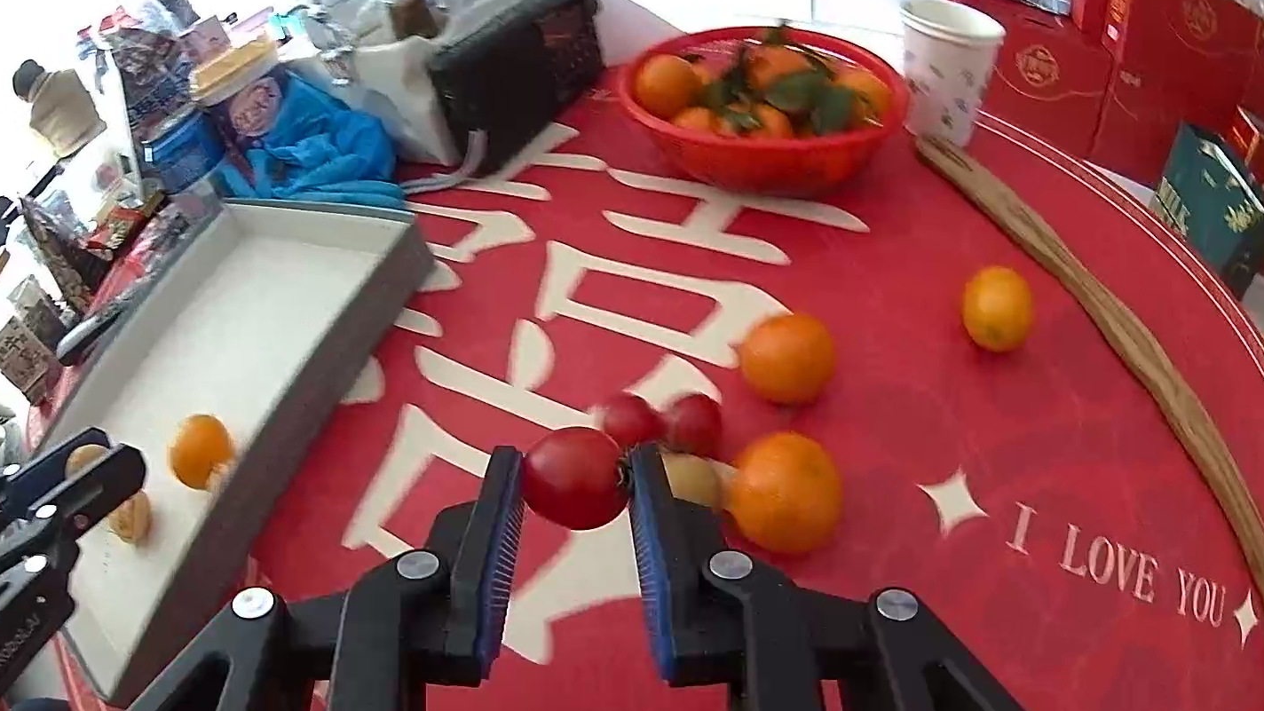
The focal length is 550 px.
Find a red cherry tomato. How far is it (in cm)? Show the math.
Position in the image: (572, 484)
Opposite edges: (562, 430), (583, 529)
Apparent size = sqrt((583 - 562)^2 + (529 - 430)^2) = 101 px
True size: about 2.2 cm
Distance = focal length * true size / apparent size = 550 * 2.2 / 101 = 12.0 cm
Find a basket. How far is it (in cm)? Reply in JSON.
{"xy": [800, 168], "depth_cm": 24.6}
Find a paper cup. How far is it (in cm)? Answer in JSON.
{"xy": [952, 43], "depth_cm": 23.2}
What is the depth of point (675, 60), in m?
0.281
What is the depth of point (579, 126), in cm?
37.2
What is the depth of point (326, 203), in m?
0.303
